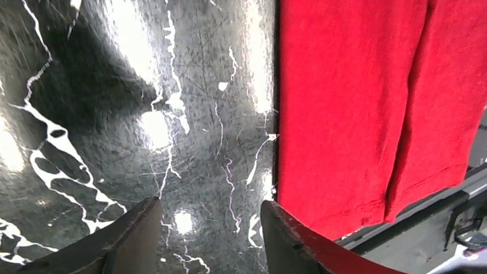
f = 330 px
<question>Where does the red shirt @ [350, 83] sit, left or right, with respect to the gripper?</question>
<answer>From the hand's current position, the red shirt @ [350, 83] is to the right.</answer>
<question>How far forward is the red shirt @ [350, 83], measured from the fingertips along where the gripper points? (Unit: mm) A rough figure will do.</question>
<answer>Depth-wise, along the approach, the red shirt @ [350, 83] lies in front of the fingers by 120 millimeters.</answer>
